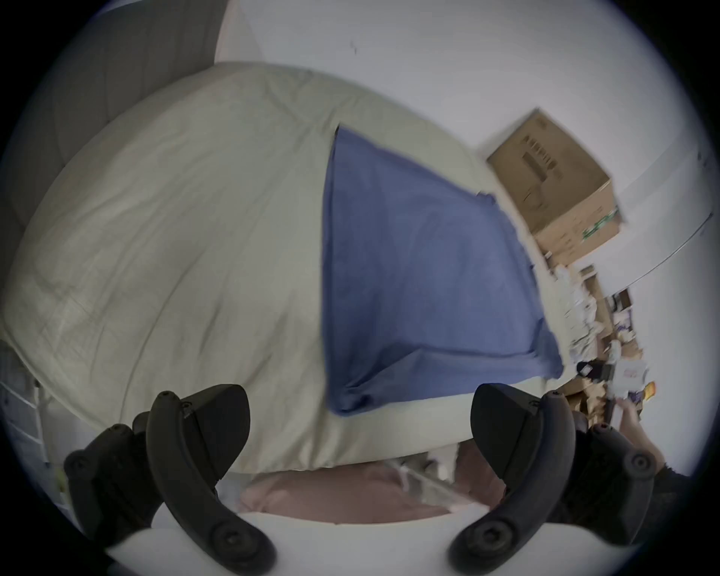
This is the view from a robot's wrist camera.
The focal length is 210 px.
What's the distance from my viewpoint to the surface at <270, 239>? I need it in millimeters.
The surface at <270, 239> lies at roughly 210 millimeters from the camera.
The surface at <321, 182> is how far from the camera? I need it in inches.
The estimated depth of the surface at <321, 182> from the camera is 10.8 inches.
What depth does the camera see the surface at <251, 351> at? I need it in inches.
Relative to the camera, the surface at <251, 351> sits at a depth of 6.4 inches.
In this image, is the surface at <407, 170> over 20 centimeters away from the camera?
yes
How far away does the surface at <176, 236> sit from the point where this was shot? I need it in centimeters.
The distance from the camera to the surface at <176, 236> is 16.3 centimeters.
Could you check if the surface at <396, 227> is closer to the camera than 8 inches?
no
